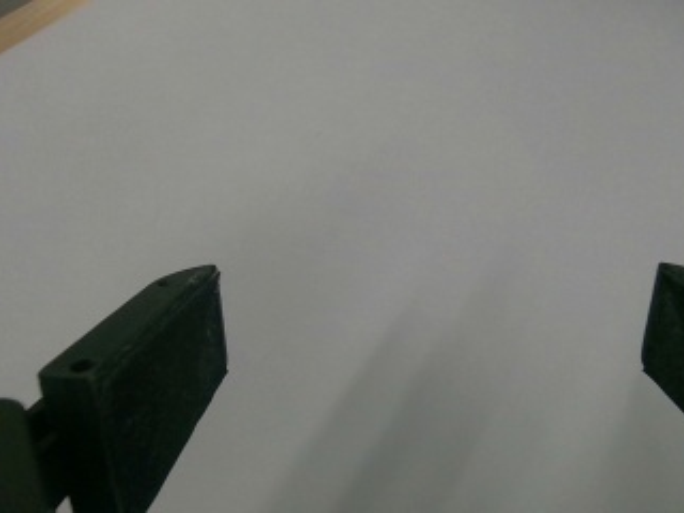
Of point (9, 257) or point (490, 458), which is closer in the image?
point (490, 458)

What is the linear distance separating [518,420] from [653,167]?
119mm

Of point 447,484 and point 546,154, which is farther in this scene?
point 546,154

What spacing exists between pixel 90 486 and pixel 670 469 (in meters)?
0.14

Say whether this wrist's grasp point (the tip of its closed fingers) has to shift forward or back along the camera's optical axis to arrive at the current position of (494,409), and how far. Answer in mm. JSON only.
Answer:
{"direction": "forward", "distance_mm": 25}

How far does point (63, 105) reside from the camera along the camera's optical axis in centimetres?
26.1

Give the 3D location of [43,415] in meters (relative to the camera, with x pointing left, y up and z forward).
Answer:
(0.040, -0.021, 0.066)

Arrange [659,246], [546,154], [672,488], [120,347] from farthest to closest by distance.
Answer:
[546,154], [659,246], [672,488], [120,347]

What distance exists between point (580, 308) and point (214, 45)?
23.9 centimetres

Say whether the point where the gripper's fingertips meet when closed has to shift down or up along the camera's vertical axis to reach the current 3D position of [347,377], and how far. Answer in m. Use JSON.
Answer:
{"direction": "down", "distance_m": 0.032}

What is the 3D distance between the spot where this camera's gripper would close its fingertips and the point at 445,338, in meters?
0.05

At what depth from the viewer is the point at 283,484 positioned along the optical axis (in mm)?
138

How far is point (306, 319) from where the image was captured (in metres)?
0.17

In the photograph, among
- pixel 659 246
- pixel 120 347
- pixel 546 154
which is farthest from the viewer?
pixel 546 154

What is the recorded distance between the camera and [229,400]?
0.507 ft

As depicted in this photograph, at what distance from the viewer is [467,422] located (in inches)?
5.40

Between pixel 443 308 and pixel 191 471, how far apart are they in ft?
0.31

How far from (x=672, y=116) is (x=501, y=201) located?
0.295ft

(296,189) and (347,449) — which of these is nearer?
(347,449)

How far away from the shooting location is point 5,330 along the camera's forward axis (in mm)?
185

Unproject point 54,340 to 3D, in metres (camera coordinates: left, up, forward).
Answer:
(0.105, -0.031, 0.178)

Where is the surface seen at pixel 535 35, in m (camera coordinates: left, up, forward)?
(-0.101, 0.116, 0.234)

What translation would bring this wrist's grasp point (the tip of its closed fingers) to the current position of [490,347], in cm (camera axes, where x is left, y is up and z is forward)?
(-2.9, -2.2, 3.6)

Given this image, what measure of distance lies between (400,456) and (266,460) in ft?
0.13

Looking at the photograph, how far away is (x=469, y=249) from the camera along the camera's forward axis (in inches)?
6.69

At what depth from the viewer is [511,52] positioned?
229 mm

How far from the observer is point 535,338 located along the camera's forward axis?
147mm
